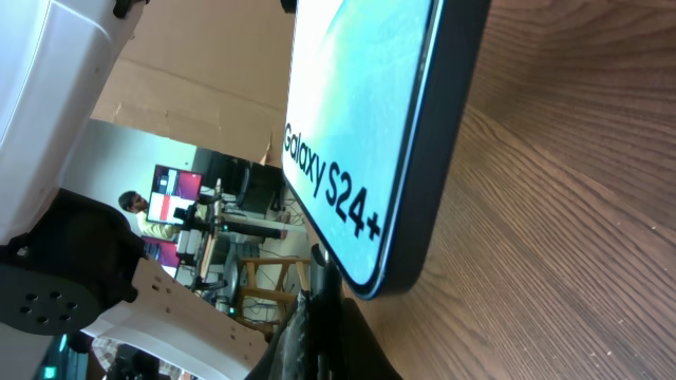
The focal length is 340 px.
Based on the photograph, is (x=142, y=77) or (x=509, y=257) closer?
(x=509, y=257)

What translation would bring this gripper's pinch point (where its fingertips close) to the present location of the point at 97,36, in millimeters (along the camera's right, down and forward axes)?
(-126, -116, 86)

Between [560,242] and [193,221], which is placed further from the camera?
[193,221]

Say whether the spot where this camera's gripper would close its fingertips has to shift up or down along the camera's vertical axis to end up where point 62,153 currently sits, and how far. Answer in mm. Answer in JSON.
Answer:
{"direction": "up", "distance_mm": 57}

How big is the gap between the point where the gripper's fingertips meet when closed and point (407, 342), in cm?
35.4

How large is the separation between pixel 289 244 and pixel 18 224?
10.029 feet

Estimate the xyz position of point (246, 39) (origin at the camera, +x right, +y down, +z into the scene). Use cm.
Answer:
(-19.6, -33.1, 75.9)

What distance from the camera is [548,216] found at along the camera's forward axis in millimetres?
288

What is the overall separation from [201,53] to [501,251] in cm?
72.0

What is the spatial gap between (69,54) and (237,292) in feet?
6.619

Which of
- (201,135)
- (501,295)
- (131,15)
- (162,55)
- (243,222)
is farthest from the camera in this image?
(243,222)

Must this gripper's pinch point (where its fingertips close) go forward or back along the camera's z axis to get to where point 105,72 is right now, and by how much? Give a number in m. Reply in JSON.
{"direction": "forward", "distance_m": 0.106}

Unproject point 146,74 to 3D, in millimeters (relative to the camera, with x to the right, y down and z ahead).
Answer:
(-414, -251, 748)

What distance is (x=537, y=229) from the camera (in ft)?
0.968

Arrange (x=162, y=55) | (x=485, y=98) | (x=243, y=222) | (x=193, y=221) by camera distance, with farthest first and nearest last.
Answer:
1. (x=243, y=222)
2. (x=193, y=221)
3. (x=162, y=55)
4. (x=485, y=98)

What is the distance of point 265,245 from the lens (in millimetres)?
3589

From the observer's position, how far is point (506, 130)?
348mm

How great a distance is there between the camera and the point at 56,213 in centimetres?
26.0

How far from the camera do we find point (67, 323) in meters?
0.252

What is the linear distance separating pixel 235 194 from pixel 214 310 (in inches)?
134.66

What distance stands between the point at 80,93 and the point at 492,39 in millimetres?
403

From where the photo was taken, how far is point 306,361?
62 mm

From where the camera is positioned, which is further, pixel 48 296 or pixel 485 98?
pixel 485 98

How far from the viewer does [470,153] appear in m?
0.387

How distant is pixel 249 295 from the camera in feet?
6.601

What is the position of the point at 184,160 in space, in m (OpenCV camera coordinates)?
(-1.565, -0.285, 3.555)

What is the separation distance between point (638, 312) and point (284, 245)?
3230mm
